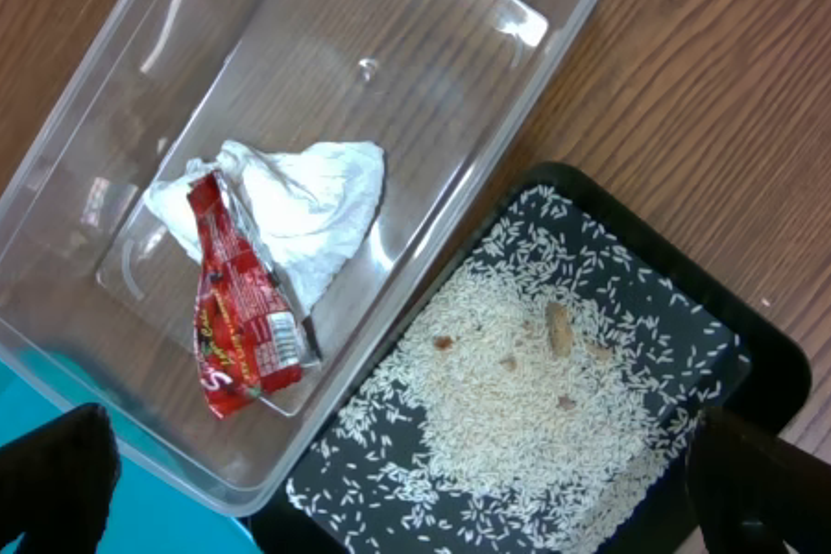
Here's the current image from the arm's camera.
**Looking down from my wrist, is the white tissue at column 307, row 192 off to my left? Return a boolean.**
True

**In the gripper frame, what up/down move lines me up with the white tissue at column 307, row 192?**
The gripper should go 5.9 centimeters down.

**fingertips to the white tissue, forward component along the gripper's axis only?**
Still 25.0 centimeters.

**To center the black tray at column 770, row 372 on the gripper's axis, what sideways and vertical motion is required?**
Go 20.4 centimeters right and 14.2 centimeters down.

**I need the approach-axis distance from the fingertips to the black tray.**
19.4 centimeters ahead.

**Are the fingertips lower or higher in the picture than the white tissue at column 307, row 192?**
In the picture, the fingertips appear lower than the white tissue at column 307, row 192.

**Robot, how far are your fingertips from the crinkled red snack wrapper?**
Around 26.4 centimeters, I'd say.

